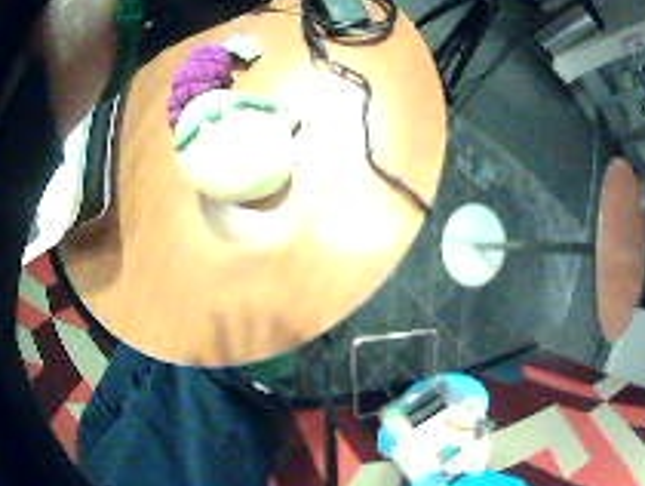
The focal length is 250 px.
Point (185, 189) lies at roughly 31 centimetres from the camera.
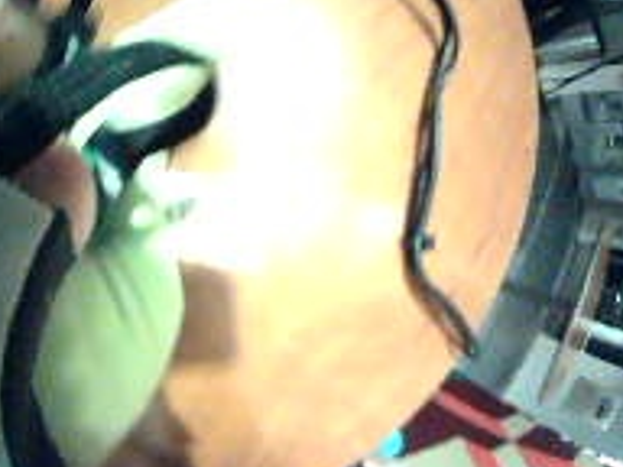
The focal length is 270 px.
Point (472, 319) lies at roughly 15 centimetres from the camera.
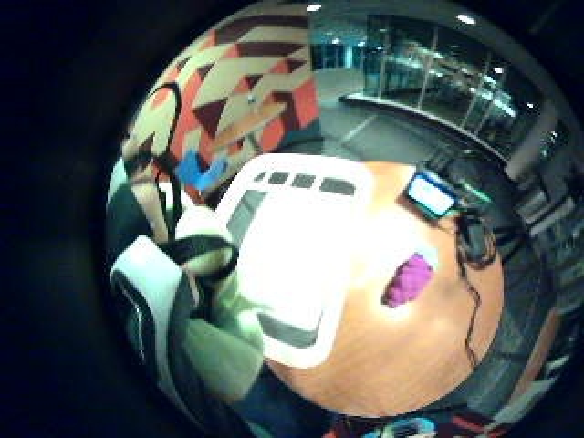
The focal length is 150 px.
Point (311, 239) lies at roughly 33 centimetres from the camera.
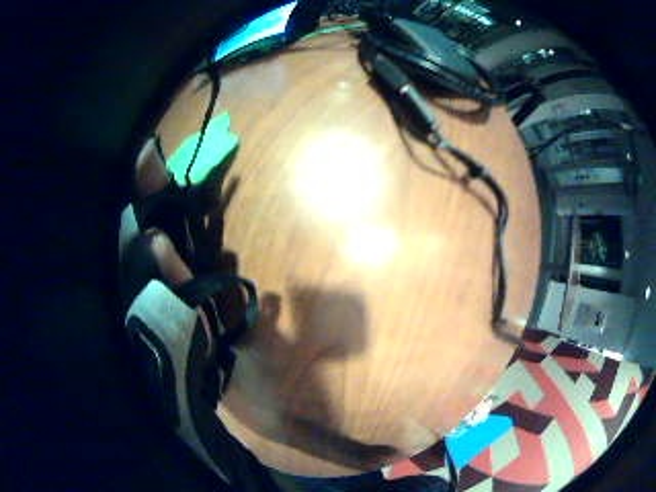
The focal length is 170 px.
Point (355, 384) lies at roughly 9 centimetres from the camera.
